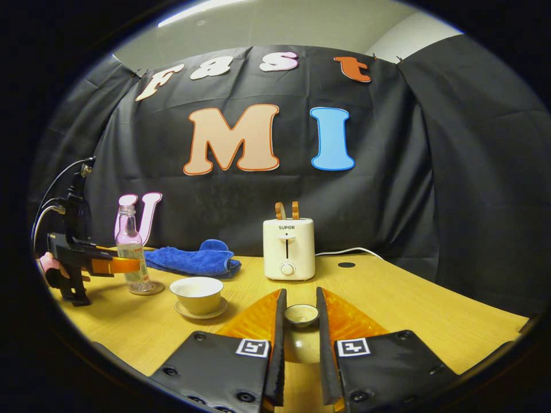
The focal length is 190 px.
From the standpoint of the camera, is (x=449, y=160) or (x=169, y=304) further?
(x=449, y=160)

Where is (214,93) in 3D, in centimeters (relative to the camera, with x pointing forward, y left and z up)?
(69.6, 31.9, 60.8)

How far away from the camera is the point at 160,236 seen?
0.714 m

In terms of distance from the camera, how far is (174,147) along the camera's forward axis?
2.290 feet

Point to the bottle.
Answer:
(130, 252)

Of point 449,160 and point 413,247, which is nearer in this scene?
point 449,160

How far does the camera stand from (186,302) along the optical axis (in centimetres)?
21.7

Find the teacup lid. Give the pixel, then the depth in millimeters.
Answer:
[301, 314], 111 millimeters

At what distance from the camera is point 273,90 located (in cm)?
68.8

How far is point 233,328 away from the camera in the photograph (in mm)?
81

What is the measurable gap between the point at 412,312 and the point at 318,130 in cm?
72.0

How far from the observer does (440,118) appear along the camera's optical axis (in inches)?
17.10

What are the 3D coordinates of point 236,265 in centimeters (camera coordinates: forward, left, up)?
(52.9, 12.4, -20.2)

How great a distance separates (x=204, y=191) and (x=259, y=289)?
490 millimetres

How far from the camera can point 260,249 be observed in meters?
0.710

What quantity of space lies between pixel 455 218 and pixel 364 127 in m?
0.544

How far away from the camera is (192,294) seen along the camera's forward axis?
0.796 feet

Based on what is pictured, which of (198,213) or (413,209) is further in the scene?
(198,213)

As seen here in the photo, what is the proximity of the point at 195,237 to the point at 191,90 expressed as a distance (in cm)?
82.2
